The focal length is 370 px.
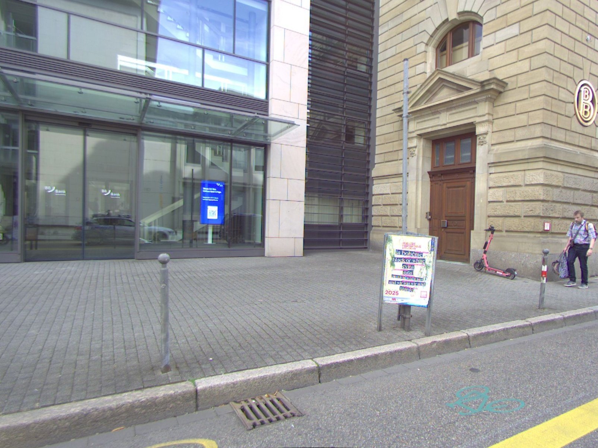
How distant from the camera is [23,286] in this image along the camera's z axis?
20.4 feet

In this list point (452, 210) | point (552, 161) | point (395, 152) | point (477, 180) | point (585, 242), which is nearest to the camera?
point (585, 242)

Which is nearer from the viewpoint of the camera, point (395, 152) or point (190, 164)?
point (395, 152)

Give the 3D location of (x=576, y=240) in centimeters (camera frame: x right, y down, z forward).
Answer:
(659, 38, 839)

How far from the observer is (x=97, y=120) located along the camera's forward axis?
944 centimetres

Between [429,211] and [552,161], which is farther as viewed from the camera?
[429,211]

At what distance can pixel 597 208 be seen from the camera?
10.4m

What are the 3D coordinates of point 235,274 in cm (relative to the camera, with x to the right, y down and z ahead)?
(-135, 103, 796)

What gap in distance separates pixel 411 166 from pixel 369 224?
287 centimetres

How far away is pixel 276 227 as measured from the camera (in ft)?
37.6

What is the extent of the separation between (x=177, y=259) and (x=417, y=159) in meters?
8.18

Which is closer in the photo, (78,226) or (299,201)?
(78,226)

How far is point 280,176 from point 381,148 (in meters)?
4.57

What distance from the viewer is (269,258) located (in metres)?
10.5

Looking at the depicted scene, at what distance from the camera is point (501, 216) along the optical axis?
979 centimetres

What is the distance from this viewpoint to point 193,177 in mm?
29922

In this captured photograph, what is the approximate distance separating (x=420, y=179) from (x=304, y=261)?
508cm

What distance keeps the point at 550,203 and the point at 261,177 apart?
804 cm

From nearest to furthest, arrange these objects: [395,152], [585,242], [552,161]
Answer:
1. [585,242]
2. [552,161]
3. [395,152]

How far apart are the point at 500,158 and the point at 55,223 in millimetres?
25609

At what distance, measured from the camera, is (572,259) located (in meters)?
8.44

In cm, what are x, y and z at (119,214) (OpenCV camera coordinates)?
(-467, -25, 991)

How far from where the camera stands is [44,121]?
907 centimetres
